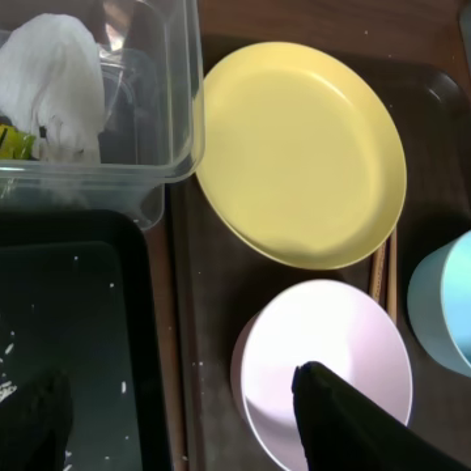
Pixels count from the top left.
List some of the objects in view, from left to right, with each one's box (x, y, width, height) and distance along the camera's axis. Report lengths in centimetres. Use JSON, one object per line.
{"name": "yellow plate", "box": [198, 43, 208, 227], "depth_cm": 34.0}
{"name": "pink cup", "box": [230, 280, 182, 191], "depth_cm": 29.5}
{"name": "wooden chopsticks", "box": [369, 230, 29, 93], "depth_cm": 33.7}

